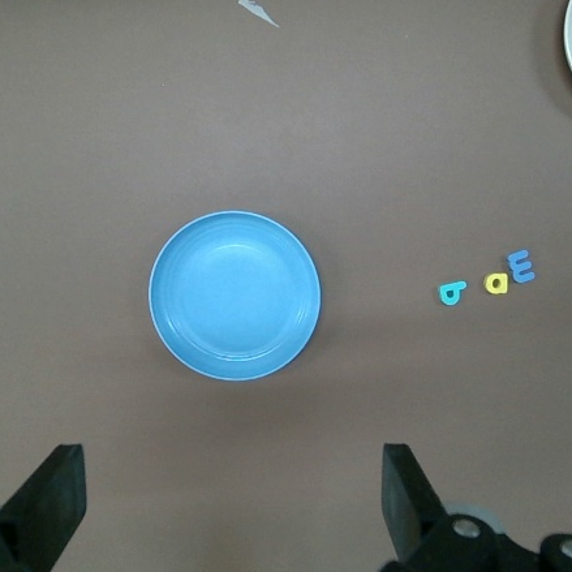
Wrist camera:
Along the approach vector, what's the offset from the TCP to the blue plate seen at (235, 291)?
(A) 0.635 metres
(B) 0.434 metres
(B) 0.434 metres
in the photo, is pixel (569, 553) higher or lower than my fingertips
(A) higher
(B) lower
(B) lower
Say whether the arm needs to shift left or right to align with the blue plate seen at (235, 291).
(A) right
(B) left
(B) left
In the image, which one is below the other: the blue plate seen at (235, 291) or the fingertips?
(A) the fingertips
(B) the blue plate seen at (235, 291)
(A) the fingertips
